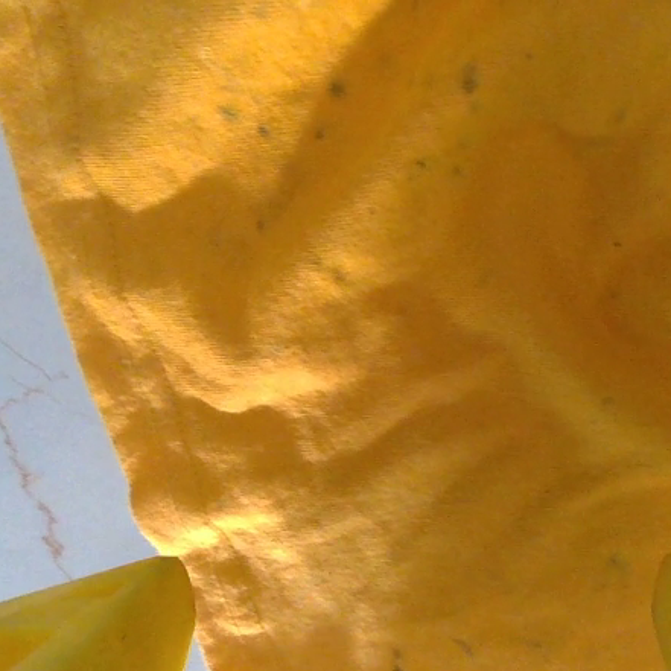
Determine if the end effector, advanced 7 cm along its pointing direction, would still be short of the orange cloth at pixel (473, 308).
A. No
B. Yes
A.
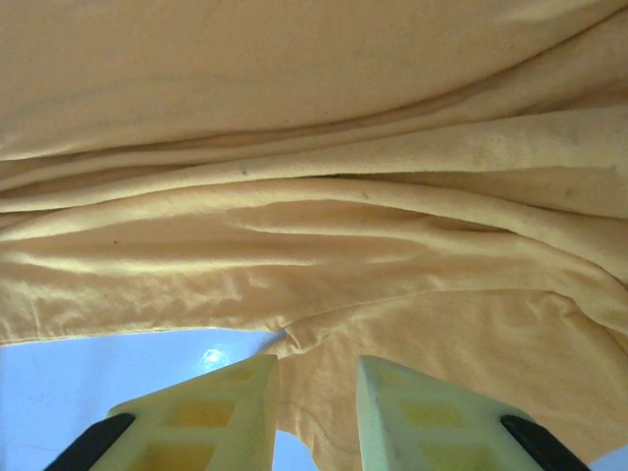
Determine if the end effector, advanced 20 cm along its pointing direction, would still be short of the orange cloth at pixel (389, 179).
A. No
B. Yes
A.
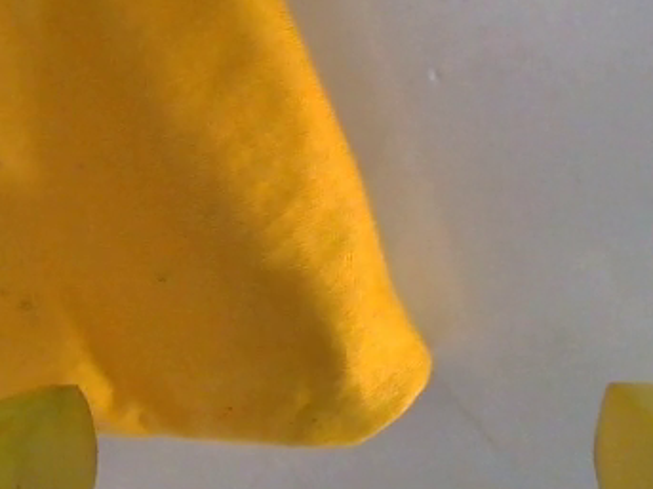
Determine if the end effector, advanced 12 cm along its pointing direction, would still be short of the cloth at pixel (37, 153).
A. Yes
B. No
B.
